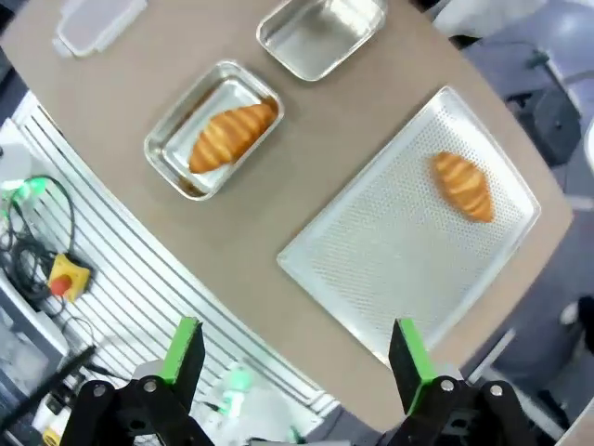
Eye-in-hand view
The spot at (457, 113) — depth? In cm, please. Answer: Estimated at 50.9 cm.
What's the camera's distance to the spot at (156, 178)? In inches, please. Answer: Roughly 19.4 in from the viewpoint.
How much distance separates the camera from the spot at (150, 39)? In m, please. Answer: The spot at (150, 39) sits about 0.467 m away.
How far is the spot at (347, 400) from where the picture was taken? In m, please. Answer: 0.544 m.
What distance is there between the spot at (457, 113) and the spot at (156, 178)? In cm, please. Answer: roughly 50.8 cm
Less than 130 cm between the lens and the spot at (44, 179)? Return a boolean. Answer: true
